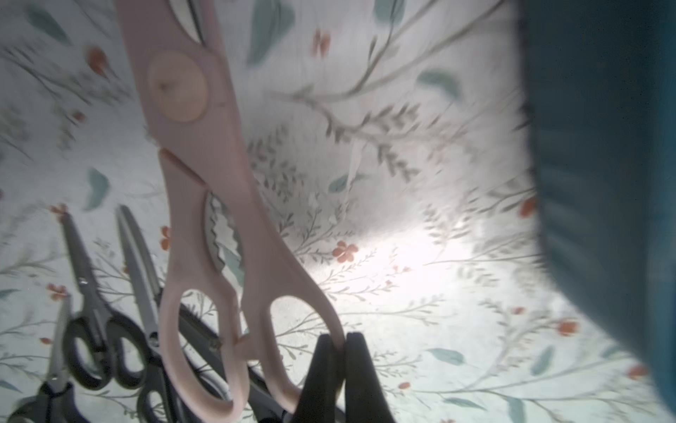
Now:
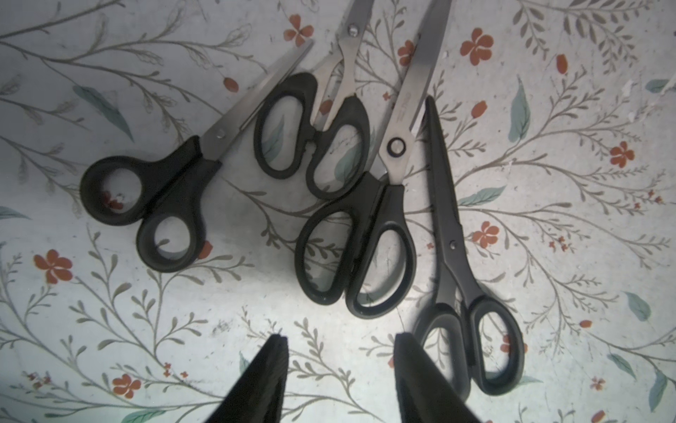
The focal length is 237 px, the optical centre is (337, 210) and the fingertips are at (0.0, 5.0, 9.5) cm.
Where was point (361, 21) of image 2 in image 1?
[83, 271]
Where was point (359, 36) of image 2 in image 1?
[87, 280]
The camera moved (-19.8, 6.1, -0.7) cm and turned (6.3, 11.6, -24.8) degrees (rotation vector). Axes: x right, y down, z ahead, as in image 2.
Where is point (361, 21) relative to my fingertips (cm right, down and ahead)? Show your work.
Match in image 1: (83, 271)
Lens distortion: small
Corrected for the turn = (83, 271) rotated by (-6.3, -11.6, 24.8) degrees = (-64, 159)
Shift in x = -64 - 361 = -425 px
Pixels from centre = -64 - 337 = -401 px
Depth = (focal length * move right - pixels from centre * move ahead) / shift = (237 * (-19.8) - (-401) * (-0.7)) / (-425) = (-4692.6 - 280.7) / (-425) = -4973.3 / (-425) = 11.7 cm
Right of the camera ≈ 1.2 cm
Down from the camera ≈ -8.8 cm
From the fingertips = (right, down, depth) - fingertips = (1.2, -8.8, 11.7) - (0.0, 5.0, 9.5) = (1.2, -13.8, 2.2) cm
If I closed now, would that point be between the fingertips? no
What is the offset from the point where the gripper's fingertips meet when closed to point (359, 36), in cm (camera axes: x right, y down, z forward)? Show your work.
Match in image 1: (87, 280)
Lens distortion: small
Corrected for the turn = (87, 280) rotated by (-6.3, -11.6, 24.8) degrees = (-66, 172)
Shift in x = -66 - 359 = -425 px
Pixels from centre = -66 - 337 = -403 px
Depth = (focal length * move right - pixels from centre * move ahead) / shift = (237 * (-19.8) - (-403) * (-0.7)) / (-425) = (-4692.6 - 282.1) / (-425) = -4974.7 / (-425) = 11.7 cm
Right of the camera ≈ 1.1 cm
Down from the camera ≈ -8.1 cm
From the fingertips = (right, down, depth) - fingertips = (1.1, -8.1, 11.7) - (0.0, 5.0, 9.5) = (1.1, -13.1, 2.2) cm
If I closed now, would that point be between the fingertips? no
